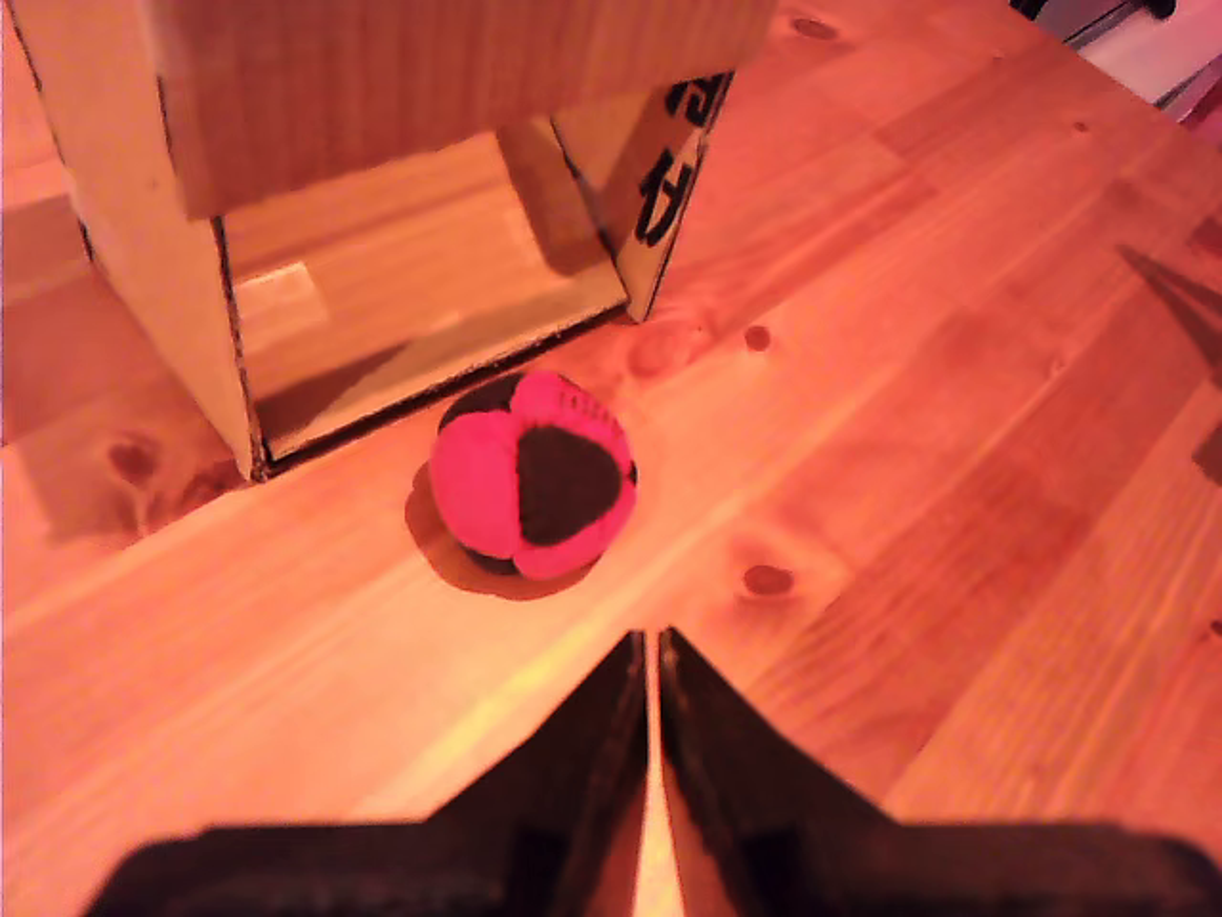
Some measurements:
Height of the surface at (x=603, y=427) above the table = 0.039 m
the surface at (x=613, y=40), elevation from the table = 0.120 m
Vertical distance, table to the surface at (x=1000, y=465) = 0.000 m
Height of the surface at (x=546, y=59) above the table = 0.119 m
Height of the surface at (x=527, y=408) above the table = 0.043 m
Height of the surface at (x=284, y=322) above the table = 0.029 m
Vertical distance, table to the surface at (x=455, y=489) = 0.032 m
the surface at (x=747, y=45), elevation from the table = 0.109 m
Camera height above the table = 0.231 m
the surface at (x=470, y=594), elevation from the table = 0.000 m
